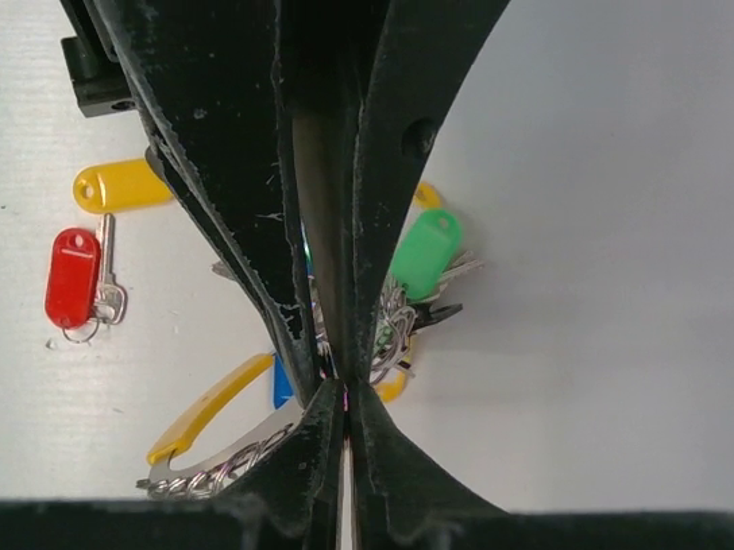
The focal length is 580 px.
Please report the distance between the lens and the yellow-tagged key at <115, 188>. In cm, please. Close to 27 cm.
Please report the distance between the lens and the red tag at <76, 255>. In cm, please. Close to 27 cm.
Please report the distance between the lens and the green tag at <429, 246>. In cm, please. Close to 28 cm.
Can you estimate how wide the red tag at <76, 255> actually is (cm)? Probably around 2 cm.
